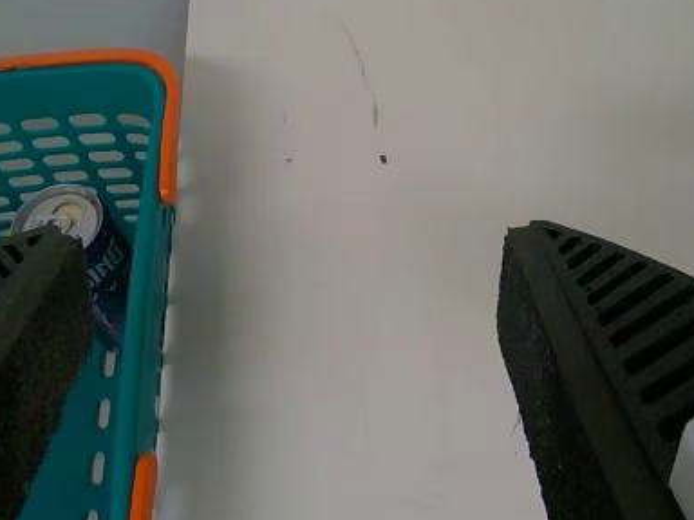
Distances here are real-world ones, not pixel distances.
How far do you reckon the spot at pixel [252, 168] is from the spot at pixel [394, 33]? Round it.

14 centimeters.

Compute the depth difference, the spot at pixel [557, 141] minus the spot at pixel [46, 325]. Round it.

32 centimeters.

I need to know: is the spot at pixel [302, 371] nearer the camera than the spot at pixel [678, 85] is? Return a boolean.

True

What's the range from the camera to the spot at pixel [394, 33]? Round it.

47 centimeters.

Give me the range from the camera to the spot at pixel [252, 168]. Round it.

43 centimeters.

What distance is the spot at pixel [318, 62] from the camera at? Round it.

46 centimeters.

